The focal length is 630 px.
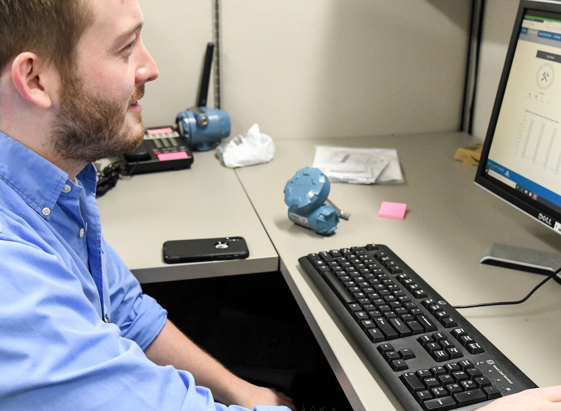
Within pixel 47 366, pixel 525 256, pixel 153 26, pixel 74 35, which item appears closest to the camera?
pixel 47 366

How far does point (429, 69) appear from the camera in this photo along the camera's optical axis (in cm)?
190

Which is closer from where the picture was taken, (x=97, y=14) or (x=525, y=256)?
(x=97, y=14)

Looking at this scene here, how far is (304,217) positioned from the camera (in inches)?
47.9

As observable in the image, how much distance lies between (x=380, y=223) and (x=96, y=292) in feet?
2.03

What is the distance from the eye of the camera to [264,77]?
1.80 m

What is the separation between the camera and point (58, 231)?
82 centimetres

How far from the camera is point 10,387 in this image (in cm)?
58

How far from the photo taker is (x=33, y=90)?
735 millimetres

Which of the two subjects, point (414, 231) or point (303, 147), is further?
point (303, 147)

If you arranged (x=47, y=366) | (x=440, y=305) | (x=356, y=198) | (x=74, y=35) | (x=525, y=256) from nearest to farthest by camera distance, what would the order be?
(x=47, y=366) → (x=74, y=35) → (x=440, y=305) → (x=525, y=256) → (x=356, y=198)

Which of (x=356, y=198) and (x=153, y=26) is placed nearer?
(x=356, y=198)

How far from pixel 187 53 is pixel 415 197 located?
76 cm

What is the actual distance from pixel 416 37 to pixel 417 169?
477mm

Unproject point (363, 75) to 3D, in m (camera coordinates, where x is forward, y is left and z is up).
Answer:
(1.86, -0.25, 0.39)

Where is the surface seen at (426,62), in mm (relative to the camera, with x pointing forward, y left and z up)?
(1887, -442, 432)

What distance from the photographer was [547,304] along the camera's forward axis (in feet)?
3.11

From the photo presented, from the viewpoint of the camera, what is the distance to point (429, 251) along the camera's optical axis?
1130mm

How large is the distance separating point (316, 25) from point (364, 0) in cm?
16

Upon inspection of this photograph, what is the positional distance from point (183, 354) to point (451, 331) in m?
0.46

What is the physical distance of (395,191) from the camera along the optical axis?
144 centimetres

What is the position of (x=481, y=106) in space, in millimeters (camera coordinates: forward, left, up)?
(1873, -606, 299)

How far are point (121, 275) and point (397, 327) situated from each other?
0.45m
